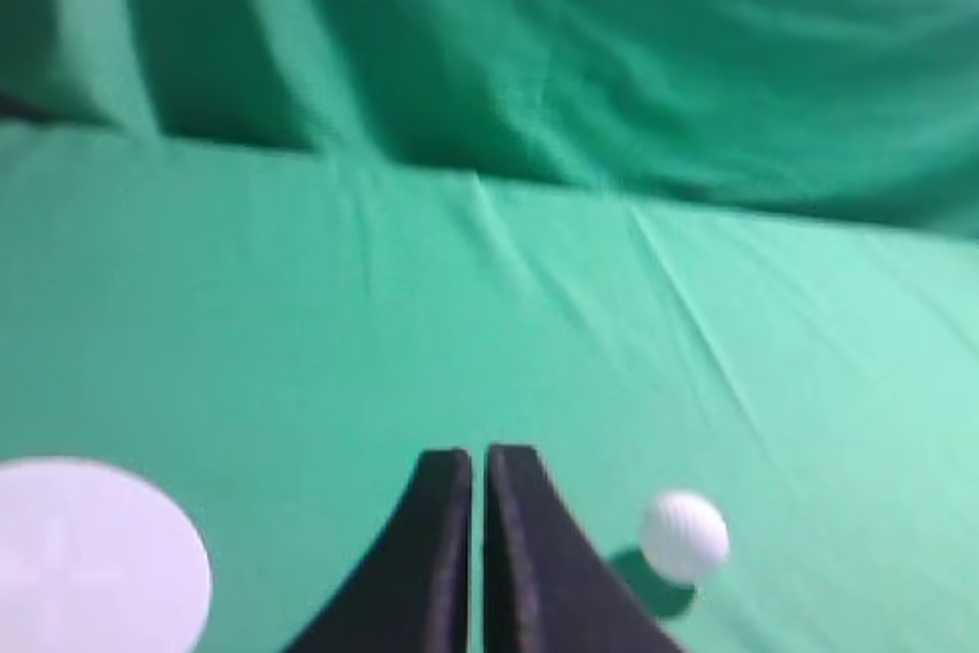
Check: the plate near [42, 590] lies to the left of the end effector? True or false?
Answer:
True
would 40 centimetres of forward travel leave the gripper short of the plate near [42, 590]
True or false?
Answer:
False
